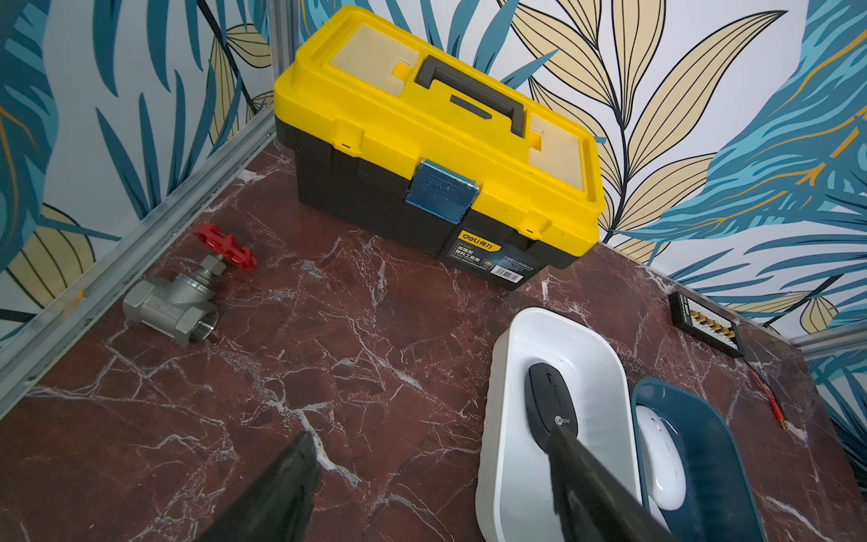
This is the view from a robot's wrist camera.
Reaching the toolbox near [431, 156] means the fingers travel zero centimetres to the left, five centimetres up and twenty-five centimetres forward.
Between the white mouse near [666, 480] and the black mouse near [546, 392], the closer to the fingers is the black mouse.
